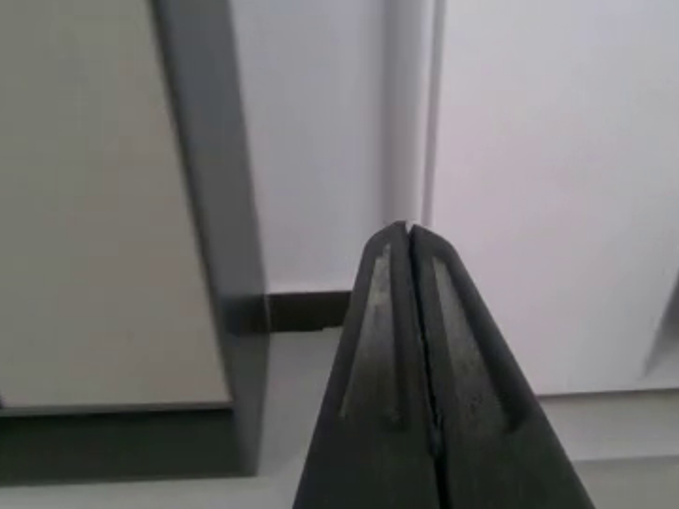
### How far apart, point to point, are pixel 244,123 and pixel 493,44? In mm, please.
approximately 410 mm

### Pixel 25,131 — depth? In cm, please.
approximately 52.6 cm

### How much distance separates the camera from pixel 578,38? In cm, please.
approximately 50.1 cm

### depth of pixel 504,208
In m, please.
approximately 0.594 m

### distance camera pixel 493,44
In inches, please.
approximately 19.7 in

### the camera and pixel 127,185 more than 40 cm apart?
yep

